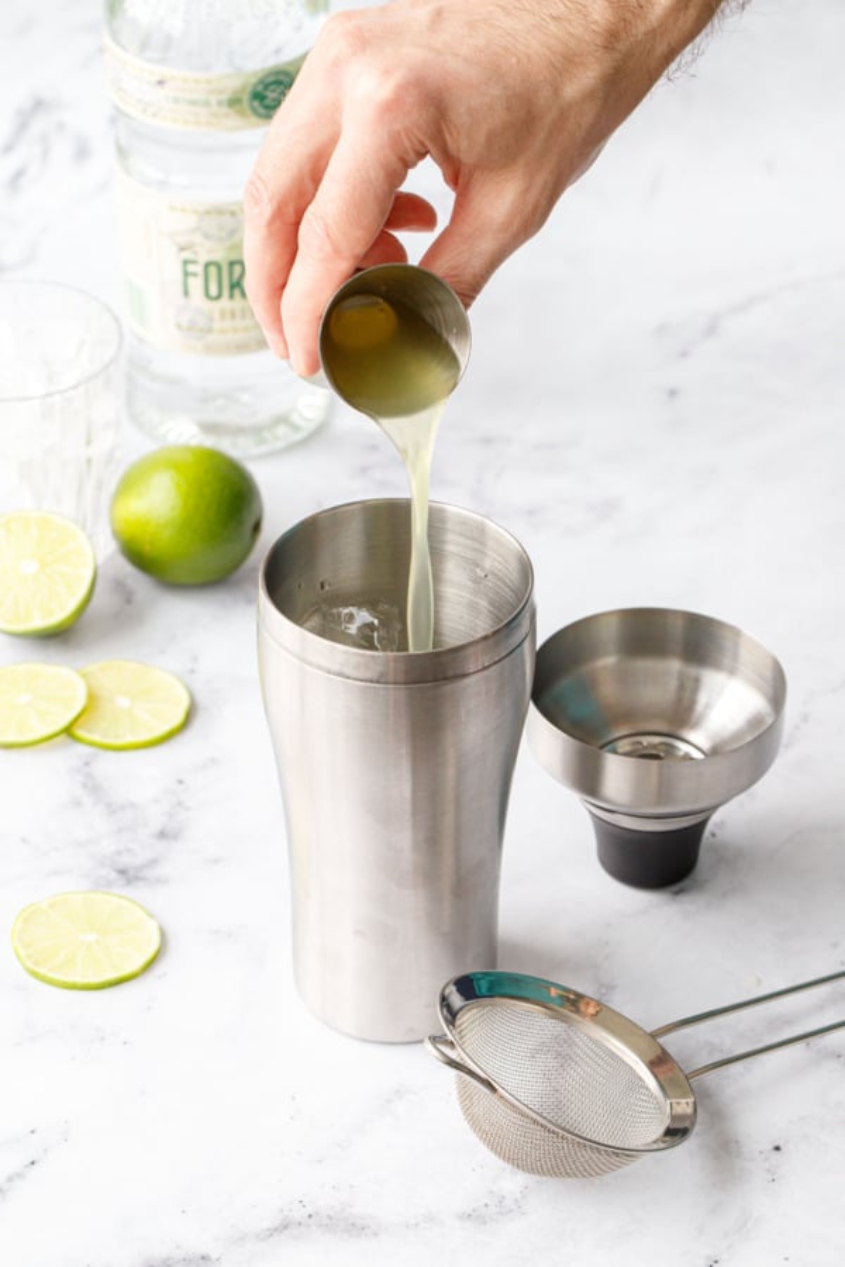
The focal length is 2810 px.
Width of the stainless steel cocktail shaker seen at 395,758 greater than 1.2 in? yes
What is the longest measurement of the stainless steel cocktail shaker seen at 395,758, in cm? about 17.1 cm
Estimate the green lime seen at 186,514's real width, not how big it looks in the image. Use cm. about 5.5 cm
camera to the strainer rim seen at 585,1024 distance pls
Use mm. about 899 mm
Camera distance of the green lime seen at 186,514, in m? about 1.103 m
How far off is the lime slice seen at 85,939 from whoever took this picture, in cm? about 95.6 cm
